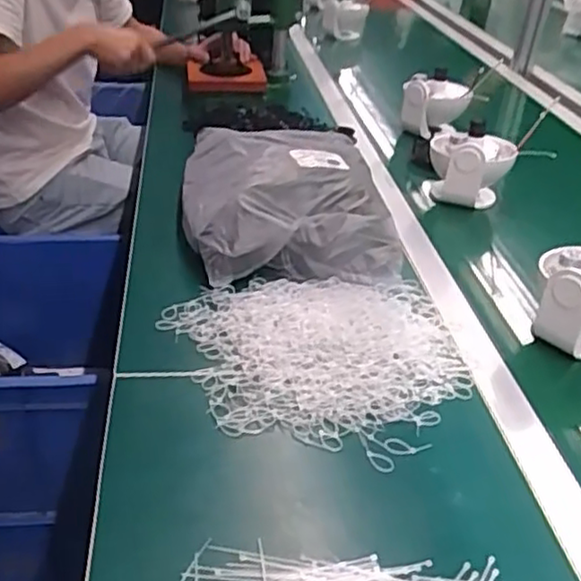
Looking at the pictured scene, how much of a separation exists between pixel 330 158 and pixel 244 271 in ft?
0.748

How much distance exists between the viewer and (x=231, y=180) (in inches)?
34.10

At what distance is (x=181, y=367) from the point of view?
66.0cm

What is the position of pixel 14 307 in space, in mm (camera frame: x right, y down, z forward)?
(-498, 29, 1193)

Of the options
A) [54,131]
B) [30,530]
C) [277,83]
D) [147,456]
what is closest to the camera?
[147,456]

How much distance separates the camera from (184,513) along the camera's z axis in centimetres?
50.6

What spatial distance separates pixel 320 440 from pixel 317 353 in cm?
10.4

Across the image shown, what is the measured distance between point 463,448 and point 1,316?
899 mm

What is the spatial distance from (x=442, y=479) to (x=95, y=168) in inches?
39.61

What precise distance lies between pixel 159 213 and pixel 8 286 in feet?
1.433

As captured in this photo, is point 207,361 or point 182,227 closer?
point 207,361

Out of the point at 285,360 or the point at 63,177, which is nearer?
the point at 285,360

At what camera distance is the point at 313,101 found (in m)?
1.297

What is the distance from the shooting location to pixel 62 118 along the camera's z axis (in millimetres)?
1235

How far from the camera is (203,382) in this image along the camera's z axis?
64.2 cm

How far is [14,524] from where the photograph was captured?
100.7 centimetres

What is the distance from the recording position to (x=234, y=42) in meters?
1.313

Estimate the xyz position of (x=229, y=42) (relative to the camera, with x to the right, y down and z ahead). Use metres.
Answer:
(-0.120, -0.472, 1.324)

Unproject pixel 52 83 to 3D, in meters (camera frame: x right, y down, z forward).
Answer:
(-0.413, -0.358, 1.165)

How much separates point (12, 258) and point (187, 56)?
21.70 inches

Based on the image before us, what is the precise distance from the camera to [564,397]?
71.8cm

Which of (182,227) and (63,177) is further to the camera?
(63,177)

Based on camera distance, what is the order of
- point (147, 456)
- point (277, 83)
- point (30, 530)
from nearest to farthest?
point (147, 456), point (30, 530), point (277, 83)
